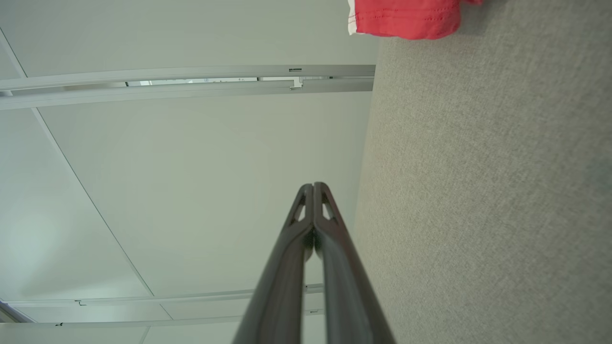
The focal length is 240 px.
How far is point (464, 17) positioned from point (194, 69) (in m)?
0.65

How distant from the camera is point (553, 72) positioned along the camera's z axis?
10.8 cm

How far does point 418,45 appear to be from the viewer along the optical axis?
0.23 metres

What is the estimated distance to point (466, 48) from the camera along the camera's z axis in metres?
0.16

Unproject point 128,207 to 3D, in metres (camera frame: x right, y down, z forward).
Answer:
(-0.660, 0.126, 0.860)

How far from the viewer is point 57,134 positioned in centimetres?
69.2

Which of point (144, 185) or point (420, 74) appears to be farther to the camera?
point (144, 185)

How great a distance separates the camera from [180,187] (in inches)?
32.69

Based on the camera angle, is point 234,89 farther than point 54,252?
No

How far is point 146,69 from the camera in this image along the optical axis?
24.54 inches

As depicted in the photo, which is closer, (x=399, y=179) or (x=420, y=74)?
(x=420, y=74)

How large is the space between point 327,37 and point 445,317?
2.132ft

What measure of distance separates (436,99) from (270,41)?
553 mm

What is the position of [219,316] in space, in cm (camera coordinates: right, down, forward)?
(-49.3, 81.1, 131.8)

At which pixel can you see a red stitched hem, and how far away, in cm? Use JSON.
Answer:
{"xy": [407, 19], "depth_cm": 16.4}

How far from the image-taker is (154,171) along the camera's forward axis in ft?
2.59

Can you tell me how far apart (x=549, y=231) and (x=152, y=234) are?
1141mm

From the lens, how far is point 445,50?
18.5cm
